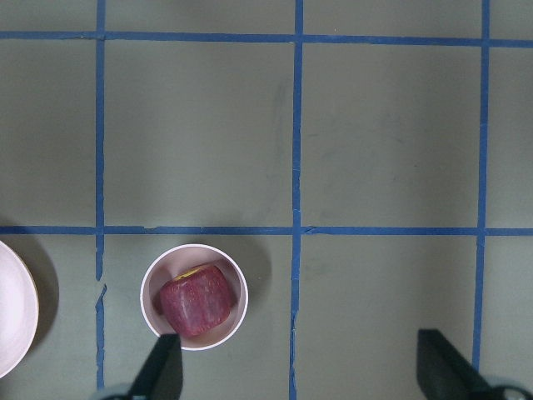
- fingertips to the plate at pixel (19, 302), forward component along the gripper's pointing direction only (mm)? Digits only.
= 299
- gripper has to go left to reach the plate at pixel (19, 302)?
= yes
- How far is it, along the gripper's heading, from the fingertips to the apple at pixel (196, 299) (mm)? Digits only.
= 266
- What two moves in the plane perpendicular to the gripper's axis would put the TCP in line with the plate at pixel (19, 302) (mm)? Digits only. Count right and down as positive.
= [-319, 98]
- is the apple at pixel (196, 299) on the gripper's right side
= no
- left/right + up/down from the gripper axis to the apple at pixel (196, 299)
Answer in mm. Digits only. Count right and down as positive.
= [-94, 81]
